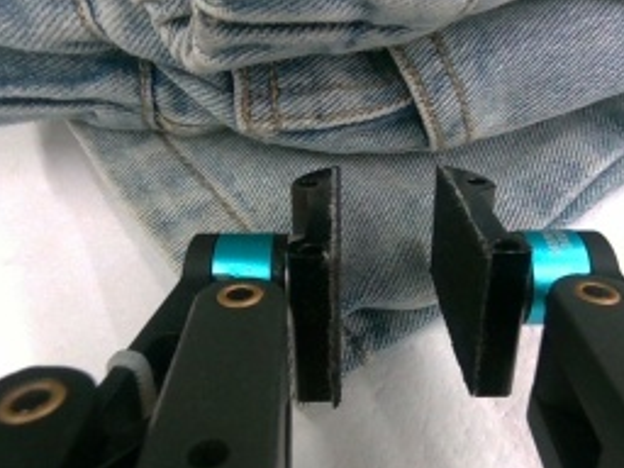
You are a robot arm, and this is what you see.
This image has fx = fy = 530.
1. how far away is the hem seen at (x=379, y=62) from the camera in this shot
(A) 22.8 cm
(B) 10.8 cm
(B)
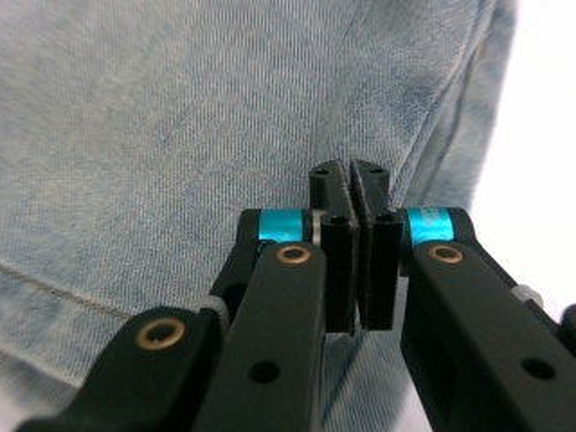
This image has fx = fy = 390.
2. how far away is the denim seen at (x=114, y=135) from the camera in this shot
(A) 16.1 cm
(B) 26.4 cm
(A)
